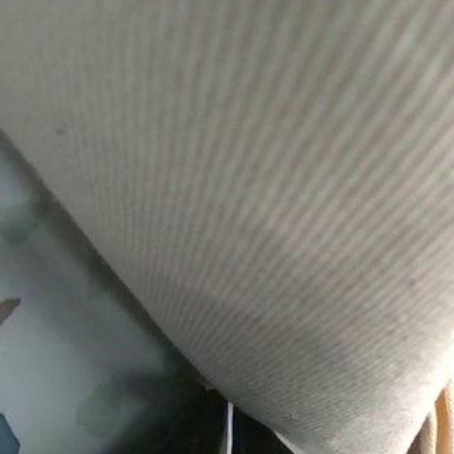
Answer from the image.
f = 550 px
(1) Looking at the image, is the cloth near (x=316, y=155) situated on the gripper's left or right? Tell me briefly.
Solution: Confirmed: right.
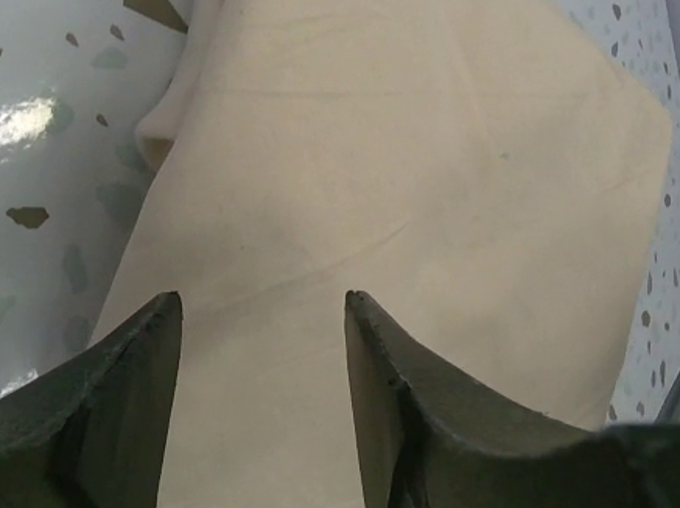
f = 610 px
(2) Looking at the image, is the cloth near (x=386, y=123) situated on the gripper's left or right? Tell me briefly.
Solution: Confirmed: right.
